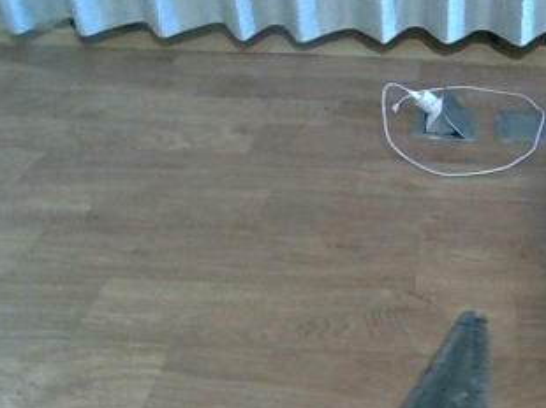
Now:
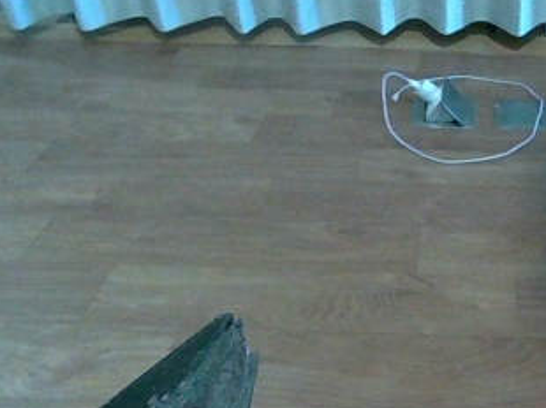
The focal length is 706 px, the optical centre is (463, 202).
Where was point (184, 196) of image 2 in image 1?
[179, 207]
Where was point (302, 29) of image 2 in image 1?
[302, 36]
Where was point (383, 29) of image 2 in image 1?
[383, 37]
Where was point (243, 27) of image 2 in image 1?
[243, 34]
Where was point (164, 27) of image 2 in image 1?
[164, 33]
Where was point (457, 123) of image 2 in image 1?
[457, 135]
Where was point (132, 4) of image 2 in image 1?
[132, 9]
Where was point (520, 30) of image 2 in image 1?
[522, 40]
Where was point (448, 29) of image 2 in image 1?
[449, 38]
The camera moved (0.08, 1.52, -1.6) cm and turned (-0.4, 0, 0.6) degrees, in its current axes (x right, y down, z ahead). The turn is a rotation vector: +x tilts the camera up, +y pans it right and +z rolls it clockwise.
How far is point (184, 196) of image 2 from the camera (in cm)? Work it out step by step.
Same point in image 1: (179, 207)
Lens distortion: small
With the camera's turn undone = (179, 207) rotated by (0.4, 0, -0.6) degrees = (179, 205)
Shift in y = 205 − 196 = 9 px, too small to triangulate
Depth ≈ 108.6 cm
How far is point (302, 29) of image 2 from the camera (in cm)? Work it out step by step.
Same point in image 1: (302, 36)
Lens distortion: small
With the camera's turn undone = (302, 36) rotated by (0.4, 0, -0.6) degrees = (300, 32)
Shift in y = 32 − 29 = 3 px, too small to triangulate
Depth ≈ 158.4 cm
